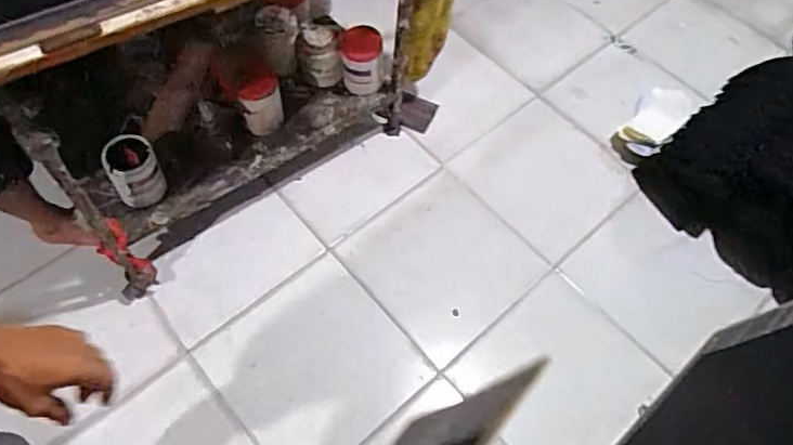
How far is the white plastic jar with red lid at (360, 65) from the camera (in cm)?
152.9
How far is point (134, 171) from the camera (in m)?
1.281
